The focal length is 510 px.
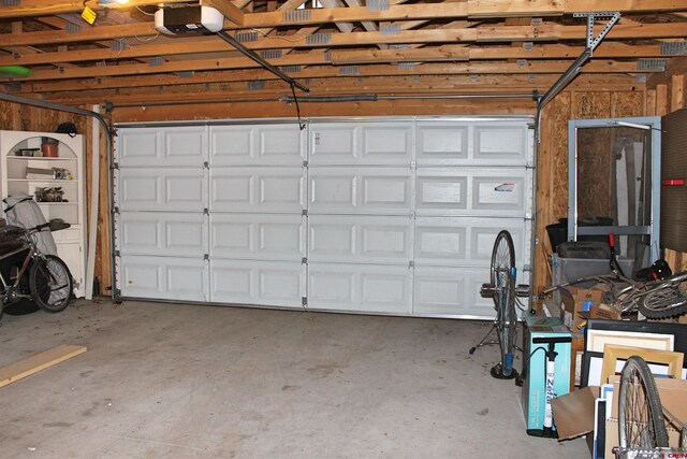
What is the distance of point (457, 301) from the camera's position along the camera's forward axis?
5.88m

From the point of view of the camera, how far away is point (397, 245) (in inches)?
235

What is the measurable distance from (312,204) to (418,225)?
1276 mm

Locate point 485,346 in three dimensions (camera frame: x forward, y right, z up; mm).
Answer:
(4957, 1379, -1134)

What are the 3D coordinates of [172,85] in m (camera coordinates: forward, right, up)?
(6.19, -2.07, 1.74)

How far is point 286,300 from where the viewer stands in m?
6.28

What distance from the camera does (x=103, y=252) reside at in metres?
7.09

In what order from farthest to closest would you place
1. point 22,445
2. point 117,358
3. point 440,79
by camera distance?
point 440,79
point 117,358
point 22,445

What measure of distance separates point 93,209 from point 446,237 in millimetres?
4681

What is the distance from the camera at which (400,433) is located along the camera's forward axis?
3.19 metres

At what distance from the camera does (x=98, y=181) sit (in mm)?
6930

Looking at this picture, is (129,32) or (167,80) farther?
(167,80)

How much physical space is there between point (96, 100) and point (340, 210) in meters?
3.59

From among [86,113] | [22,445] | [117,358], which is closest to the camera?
[22,445]

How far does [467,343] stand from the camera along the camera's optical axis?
5062 millimetres

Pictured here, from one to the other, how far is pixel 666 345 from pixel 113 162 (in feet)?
21.1

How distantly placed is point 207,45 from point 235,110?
2272 mm

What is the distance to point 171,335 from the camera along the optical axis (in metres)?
5.22

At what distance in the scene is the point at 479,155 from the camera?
5738 mm

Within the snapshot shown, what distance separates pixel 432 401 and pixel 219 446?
152 cm

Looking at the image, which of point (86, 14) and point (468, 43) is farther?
point (468, 43)

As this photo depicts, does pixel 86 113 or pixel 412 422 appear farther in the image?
pixel 86 113

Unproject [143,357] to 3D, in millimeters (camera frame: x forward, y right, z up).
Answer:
(4543, -1779, -1135)
